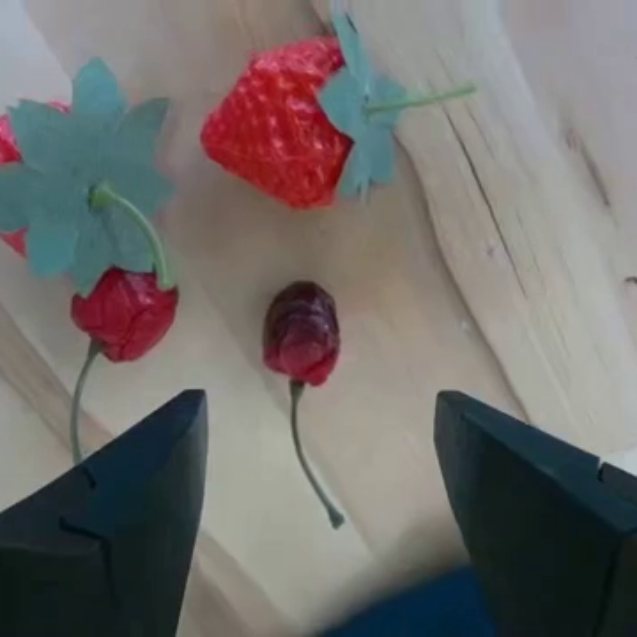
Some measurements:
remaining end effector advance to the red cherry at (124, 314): 0.023m
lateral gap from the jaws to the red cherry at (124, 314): 0.045m to the left
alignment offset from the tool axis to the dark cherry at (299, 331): 0.007m to the left, then 0.007m up
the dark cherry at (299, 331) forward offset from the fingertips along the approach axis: 0.023m
